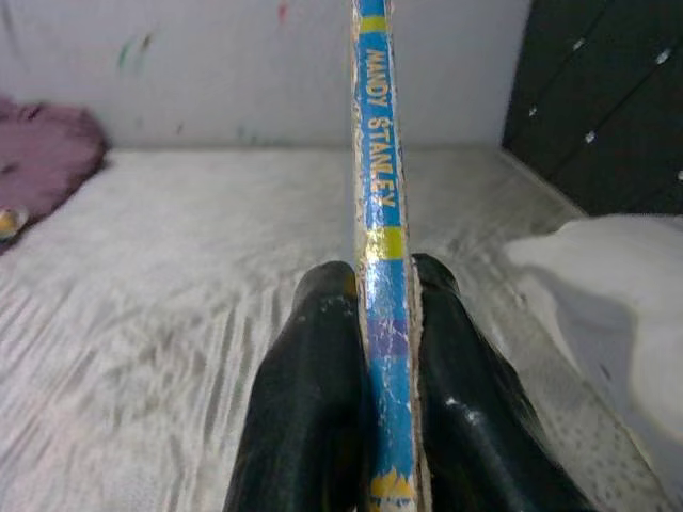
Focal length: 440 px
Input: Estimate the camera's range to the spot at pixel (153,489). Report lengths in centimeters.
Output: Maybe 44.1 cm.
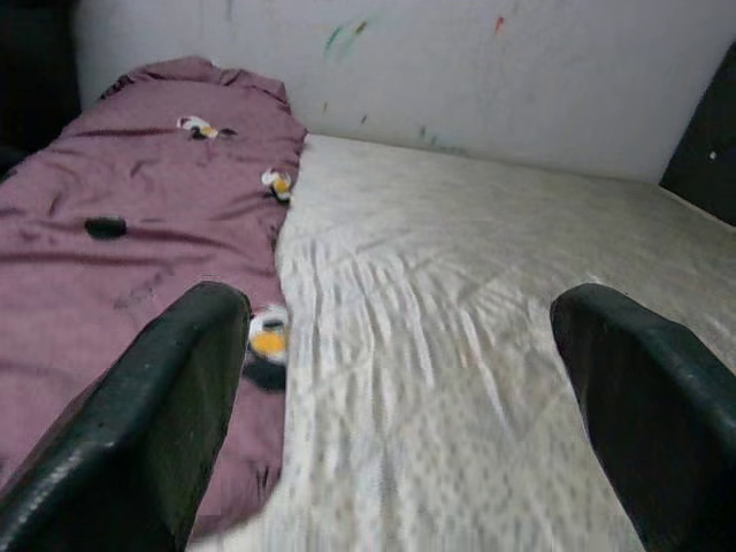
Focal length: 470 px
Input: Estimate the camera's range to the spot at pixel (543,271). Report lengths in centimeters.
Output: Maybe 83.2 cm.
